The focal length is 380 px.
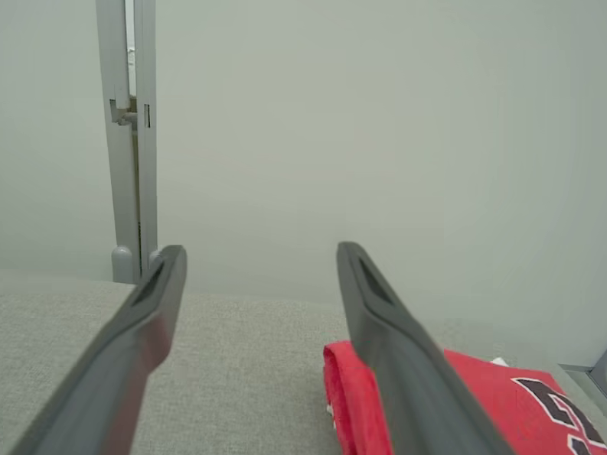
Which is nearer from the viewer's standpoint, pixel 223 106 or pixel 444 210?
pixel 223 106

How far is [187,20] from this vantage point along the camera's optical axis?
1.646 ft

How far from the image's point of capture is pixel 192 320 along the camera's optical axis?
0.356 metres

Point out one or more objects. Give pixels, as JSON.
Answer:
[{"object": "garment", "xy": [493, 410]}]

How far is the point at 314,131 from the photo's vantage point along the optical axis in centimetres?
59.1

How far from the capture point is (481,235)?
2.309 feet

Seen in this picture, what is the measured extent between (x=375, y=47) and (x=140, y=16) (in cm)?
33.2

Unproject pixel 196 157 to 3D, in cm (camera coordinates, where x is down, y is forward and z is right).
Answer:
(-11.5, 59.2, -17.2)

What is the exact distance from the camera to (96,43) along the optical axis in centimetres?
50.1

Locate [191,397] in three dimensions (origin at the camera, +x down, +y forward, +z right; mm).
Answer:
(129, 277, -84)

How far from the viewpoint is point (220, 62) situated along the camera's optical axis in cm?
53.1

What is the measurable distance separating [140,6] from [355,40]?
30.3 centimetres

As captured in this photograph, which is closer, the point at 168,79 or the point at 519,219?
the point at 168,79

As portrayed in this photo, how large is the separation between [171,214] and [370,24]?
0.424 m

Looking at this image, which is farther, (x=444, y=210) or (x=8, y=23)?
(x=444, y=210)

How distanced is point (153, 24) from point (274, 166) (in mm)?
271

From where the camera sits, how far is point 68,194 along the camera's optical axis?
1.964 feet

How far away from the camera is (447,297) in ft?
2.496
